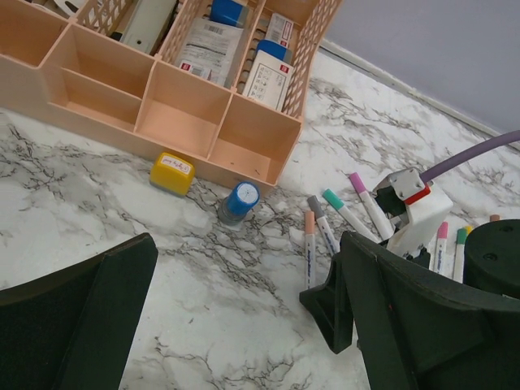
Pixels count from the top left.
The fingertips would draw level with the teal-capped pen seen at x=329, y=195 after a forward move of 20 cm.
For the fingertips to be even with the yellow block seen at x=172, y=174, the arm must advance 15 cm.
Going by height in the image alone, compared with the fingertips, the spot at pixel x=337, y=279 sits lower.
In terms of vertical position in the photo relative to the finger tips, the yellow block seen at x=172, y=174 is further up.
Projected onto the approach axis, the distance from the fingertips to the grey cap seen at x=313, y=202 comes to 18 cm.
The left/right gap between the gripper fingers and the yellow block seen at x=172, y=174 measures 8 cm left.
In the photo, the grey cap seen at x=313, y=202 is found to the right of the gripper.
